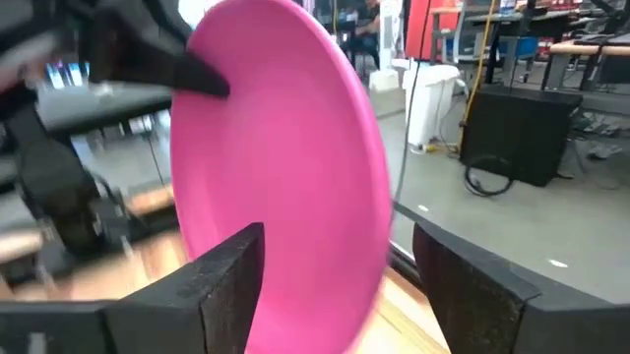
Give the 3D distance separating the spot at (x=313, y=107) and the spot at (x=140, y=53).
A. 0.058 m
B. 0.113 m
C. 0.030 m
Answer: B
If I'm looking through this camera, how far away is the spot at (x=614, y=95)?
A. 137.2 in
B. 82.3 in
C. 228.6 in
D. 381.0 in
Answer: B
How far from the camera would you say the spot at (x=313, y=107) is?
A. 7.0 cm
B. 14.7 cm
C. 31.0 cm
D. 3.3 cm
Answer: B
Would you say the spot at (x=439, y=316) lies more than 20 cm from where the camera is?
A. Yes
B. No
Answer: B
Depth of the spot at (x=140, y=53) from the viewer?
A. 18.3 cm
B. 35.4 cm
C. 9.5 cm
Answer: A
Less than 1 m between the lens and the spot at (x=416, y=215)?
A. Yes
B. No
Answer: B
